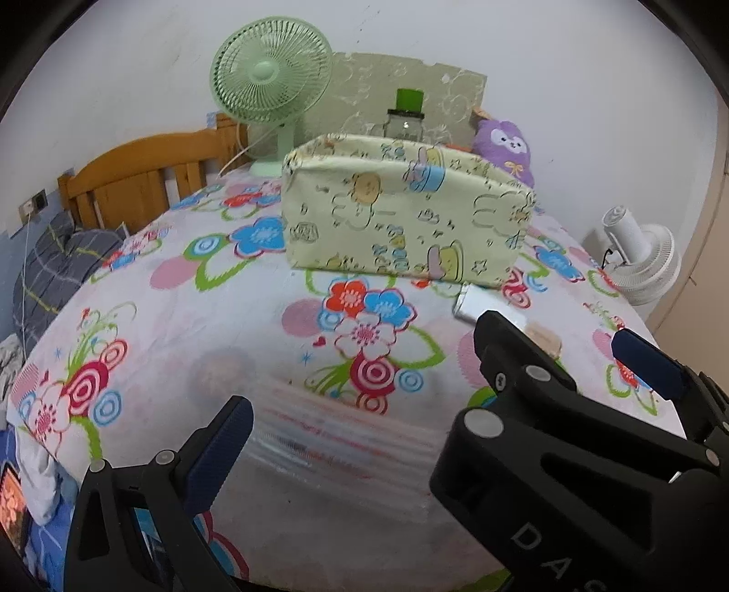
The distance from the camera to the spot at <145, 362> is 14.8 centimetres.
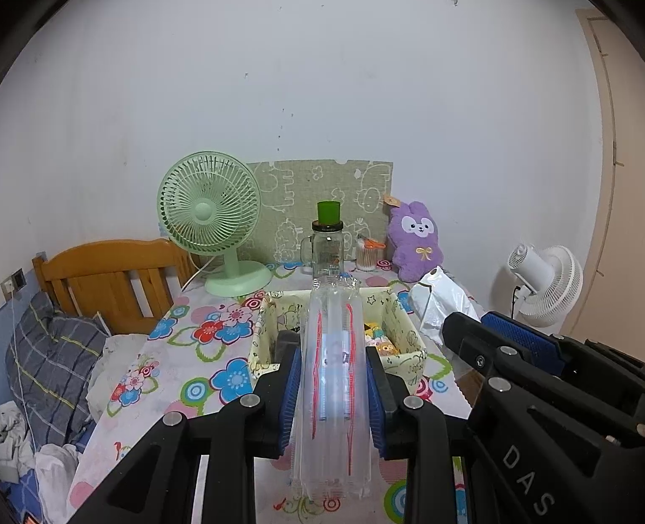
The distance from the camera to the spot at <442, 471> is 4.0 centimetres.
